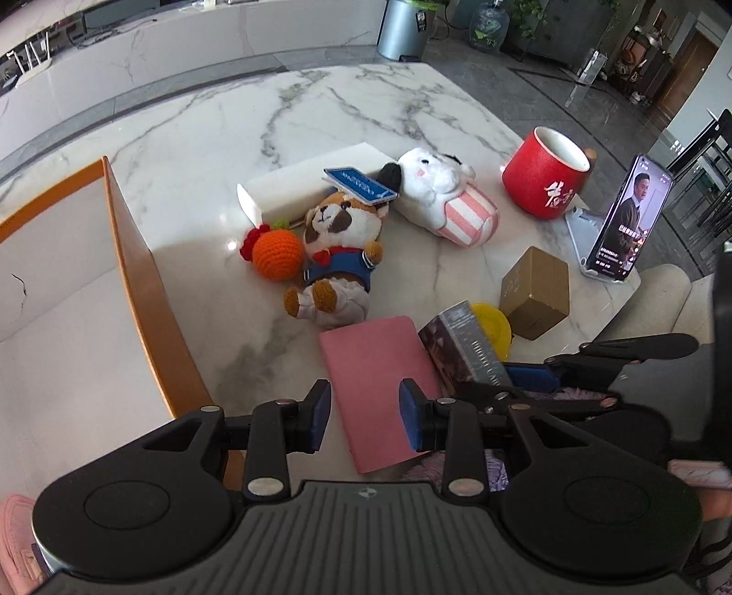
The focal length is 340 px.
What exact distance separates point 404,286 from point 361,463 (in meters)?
0.16

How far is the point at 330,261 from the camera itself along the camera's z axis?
9.73 inches

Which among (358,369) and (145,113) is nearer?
(358,369)

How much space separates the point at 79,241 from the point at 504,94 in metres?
2.02

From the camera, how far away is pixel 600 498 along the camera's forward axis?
1.84 inches

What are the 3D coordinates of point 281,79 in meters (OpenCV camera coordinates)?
(-0.137, -0.362, 0.450)

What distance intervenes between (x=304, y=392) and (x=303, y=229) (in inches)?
5.56

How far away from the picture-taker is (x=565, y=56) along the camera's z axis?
2.08 metres

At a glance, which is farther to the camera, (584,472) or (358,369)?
(358,369)

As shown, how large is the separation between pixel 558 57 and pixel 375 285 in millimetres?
3293

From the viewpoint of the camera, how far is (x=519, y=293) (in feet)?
0.89

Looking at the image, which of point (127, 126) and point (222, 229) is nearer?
point (222, 229)

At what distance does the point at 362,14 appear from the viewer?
1.32 metres

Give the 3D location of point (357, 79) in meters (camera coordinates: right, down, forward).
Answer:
(-0.016, -0.377, 0.483)

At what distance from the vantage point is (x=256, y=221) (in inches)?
11.18

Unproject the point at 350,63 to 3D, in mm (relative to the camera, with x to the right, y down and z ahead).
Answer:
(-77, -1172, 1356)

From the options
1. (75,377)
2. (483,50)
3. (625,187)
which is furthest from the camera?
(483,50)

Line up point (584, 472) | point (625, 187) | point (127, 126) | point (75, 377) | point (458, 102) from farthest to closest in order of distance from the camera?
point (458, 102), point (127, 126), point (625, 187), point (75, 377), point (584, 472)

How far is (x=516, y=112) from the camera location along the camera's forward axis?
143.5cm

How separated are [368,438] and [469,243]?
194mm

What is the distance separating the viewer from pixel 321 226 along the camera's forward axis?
0.26 meters

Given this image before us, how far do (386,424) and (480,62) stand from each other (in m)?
2.36

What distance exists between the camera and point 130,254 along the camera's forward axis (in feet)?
0.53
